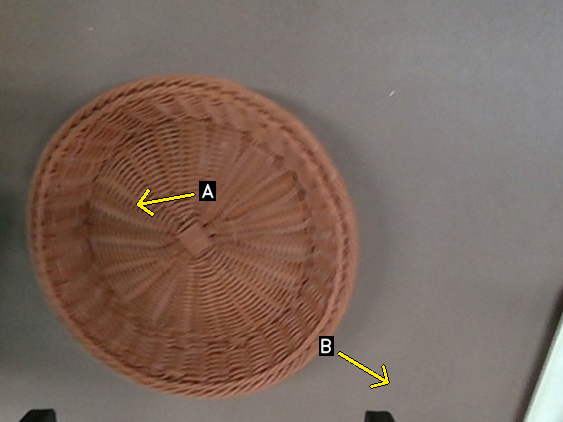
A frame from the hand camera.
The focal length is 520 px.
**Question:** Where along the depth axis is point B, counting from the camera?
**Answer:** 0.521 m.

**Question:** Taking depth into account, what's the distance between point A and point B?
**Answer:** 0.303 m.

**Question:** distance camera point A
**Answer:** 0.486 m.

